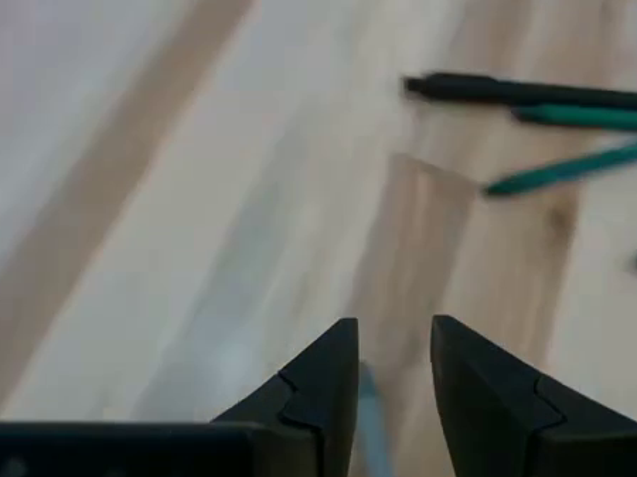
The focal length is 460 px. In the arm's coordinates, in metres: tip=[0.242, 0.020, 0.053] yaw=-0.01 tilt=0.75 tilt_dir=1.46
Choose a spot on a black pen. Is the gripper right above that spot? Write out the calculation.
Black pen: pixel (439, 85)
Where the gripper would land: (370, 377)
Gap right in the image ≈ 0.031 m
Gap up in the image ≈ 0.124 m
Image right, in the arm's axes = (cos(yaw), sin(yaw)) = (cos(-0.01), sin(-0.01)) = (1.000, -0.010)
Image up, in the arm's axes = (-sin(yaw), cos(yaw)) = (0.010, 1.000)
Move = gap right · image right + gap up · image up = 0.031 · (1.000, -0.010) + 0.124 · (0.010, 1.000) = (0.032, 0.124) m
Target = tip + move = (0.242, 0.020) + (0.032, 0.124) = (0.274, 0.144) m
Length of the move = √(0.032² + 0.124²) = 0.128 m
Lined up (within 0.02 m)? 0.128 ≥ 0.02, so no
